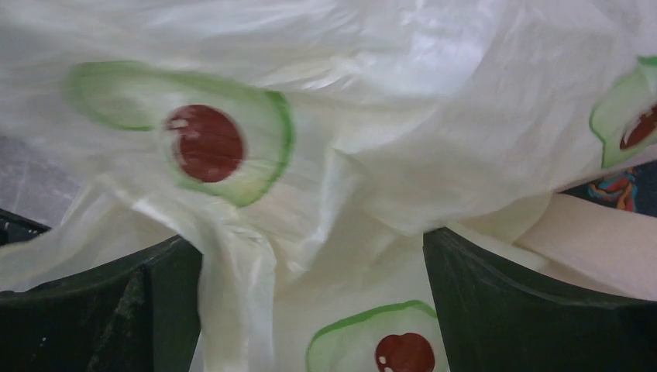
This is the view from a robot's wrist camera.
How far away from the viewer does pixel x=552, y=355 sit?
It's roughly 6.1 centimeters from the lens.
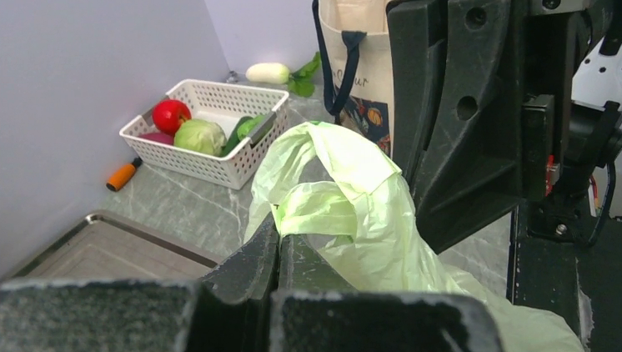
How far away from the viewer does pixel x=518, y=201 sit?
It's roughly 17.4 centimeters from the lens.
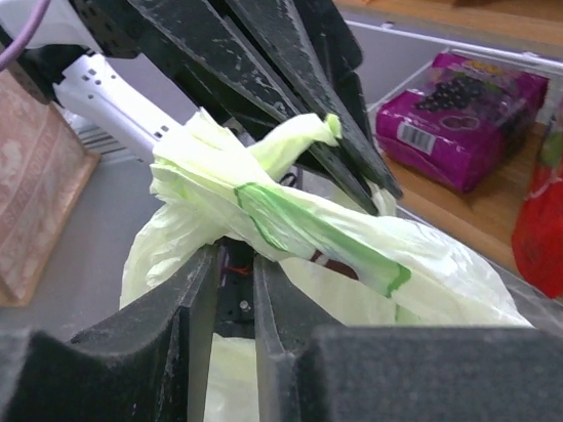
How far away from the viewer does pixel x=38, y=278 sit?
It's roughly 67.8 centimeters from the lens.
